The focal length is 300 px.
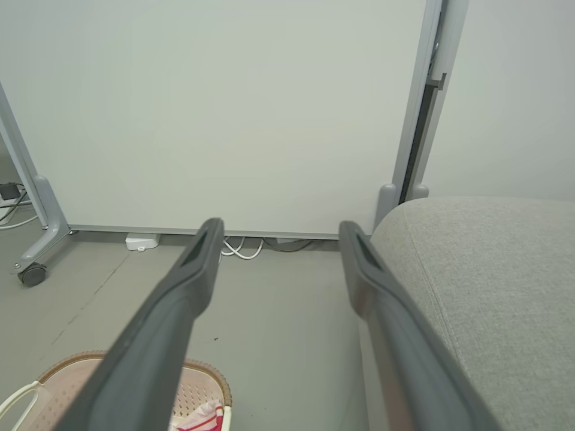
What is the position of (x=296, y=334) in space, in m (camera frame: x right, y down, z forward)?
(0.018, 0.260, 0.641)

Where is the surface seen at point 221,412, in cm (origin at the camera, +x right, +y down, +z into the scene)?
(-9.0, 26.8, 39.1)

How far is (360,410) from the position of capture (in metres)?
0.505

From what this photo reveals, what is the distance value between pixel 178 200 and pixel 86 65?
36.8 centimetres

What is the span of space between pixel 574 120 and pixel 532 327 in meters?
0.629

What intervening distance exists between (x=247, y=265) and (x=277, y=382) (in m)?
0.341

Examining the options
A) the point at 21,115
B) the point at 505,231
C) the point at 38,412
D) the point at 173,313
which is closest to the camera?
the point at 173,313

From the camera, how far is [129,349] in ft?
0.197

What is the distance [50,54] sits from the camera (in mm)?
606

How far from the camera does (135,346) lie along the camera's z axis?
0.061 meters

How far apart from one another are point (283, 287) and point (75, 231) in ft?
2.411

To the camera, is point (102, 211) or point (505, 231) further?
point (102, 211)

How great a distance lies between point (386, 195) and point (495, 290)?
48.3 cm

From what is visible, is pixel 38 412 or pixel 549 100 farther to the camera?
pixel 549 100

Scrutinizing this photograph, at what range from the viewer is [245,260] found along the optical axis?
845 millimetres

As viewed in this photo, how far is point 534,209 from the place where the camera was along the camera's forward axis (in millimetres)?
401

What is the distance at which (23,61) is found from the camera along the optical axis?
0.615 metres

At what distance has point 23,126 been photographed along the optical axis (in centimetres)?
69.9

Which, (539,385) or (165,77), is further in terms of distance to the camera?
(165,77)

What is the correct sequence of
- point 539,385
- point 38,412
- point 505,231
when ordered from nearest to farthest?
point 539,385
point 505,231
point 38,412

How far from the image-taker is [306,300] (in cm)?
72.3

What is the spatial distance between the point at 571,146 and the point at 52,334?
4.078ft

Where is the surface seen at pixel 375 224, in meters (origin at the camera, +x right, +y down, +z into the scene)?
(0.238, 0.023, 0.795)
